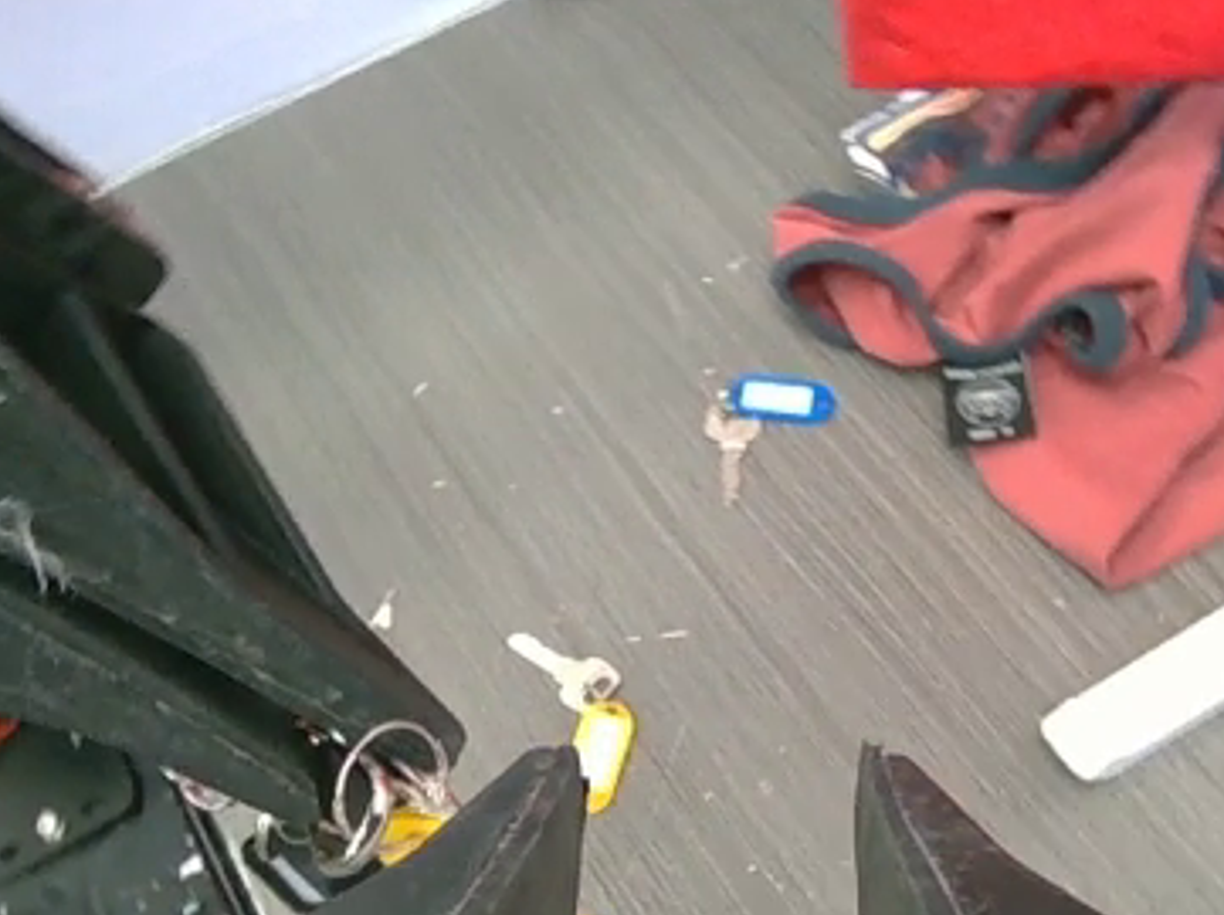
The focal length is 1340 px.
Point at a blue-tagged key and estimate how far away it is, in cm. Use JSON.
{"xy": [764, 398], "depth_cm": 61.4}
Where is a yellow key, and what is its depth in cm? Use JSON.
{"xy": [605, 730], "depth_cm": 54.4}
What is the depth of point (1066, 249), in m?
0.56
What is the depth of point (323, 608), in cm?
17.8
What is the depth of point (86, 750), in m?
0.55
